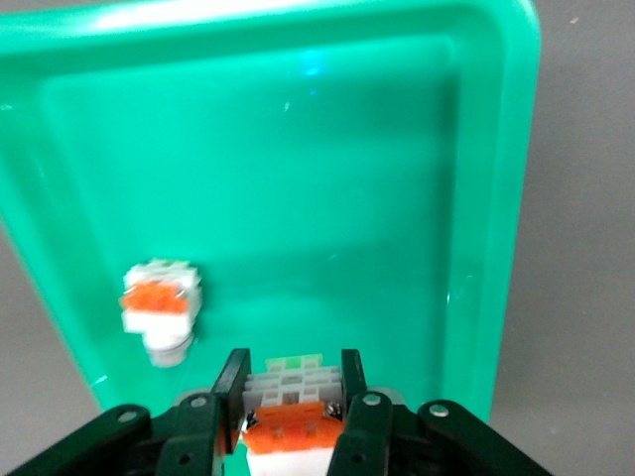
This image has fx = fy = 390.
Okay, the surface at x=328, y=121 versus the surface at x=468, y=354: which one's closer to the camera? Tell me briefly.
The surface at x=328, y=121, it seems.
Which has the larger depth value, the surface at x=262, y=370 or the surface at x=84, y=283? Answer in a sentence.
The surface at x=262, y=370 lies farther out.
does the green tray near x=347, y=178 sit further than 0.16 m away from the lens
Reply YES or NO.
YES
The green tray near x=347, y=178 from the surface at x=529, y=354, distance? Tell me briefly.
Best guess: 0.190 m.
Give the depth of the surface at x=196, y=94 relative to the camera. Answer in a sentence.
The depth is 0.196 m.
